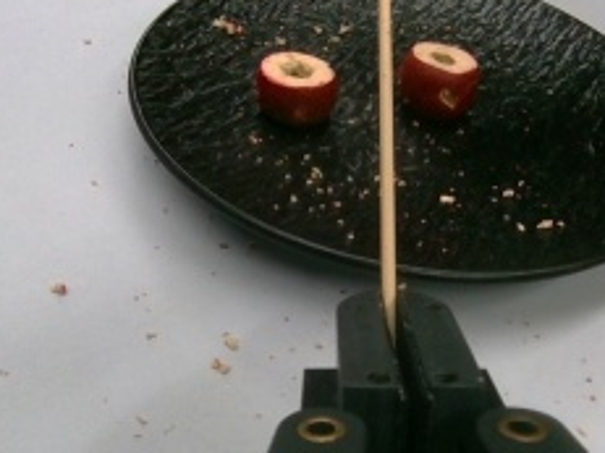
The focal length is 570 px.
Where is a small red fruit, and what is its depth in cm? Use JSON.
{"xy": [438, 69], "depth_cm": 20.9}
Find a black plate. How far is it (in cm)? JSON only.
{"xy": [543, 181], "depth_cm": 20.3}
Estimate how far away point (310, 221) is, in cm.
16.6
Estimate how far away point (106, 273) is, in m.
0.172
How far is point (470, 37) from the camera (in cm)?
26.4
